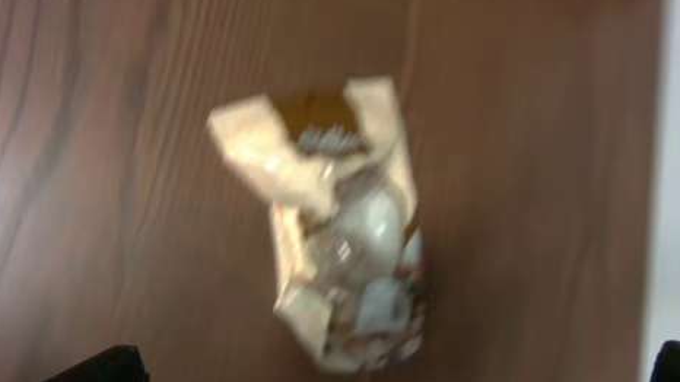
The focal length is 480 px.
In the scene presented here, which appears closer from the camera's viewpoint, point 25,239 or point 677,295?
point 25,239

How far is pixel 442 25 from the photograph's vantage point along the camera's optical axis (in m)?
0.429

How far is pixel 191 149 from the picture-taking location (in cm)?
34.2

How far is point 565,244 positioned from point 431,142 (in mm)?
186

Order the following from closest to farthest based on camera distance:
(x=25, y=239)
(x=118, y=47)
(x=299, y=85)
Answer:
(x=25, y=239)
(x=118, y=47)
(x=299, y=85)

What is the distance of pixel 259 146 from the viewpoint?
32.9cm

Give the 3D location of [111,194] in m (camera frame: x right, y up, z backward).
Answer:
(-0.150, -0.003, -0.321)

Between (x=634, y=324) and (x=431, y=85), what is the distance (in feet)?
1.162

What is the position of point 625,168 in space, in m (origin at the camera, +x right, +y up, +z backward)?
(0.319, 0.025, -0.509)

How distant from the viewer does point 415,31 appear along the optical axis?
41.7cm

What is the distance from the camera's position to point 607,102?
0.505m

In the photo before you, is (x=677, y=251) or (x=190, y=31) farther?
(x=677, y=251)

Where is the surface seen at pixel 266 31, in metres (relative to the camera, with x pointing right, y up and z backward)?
(-0.055, 0.121, -0.368)

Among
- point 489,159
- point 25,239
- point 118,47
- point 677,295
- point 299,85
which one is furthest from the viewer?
point 677,295

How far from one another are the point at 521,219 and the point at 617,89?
20.6cm

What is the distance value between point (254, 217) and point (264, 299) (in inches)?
2.40

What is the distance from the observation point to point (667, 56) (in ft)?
1.796

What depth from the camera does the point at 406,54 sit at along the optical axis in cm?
41.3

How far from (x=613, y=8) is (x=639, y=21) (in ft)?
0.147

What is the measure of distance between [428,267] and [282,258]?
131 mm

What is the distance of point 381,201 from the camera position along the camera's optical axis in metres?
0.378

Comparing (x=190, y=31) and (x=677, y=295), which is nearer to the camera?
(x=190, y=31)

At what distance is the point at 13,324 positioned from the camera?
0.296 meters
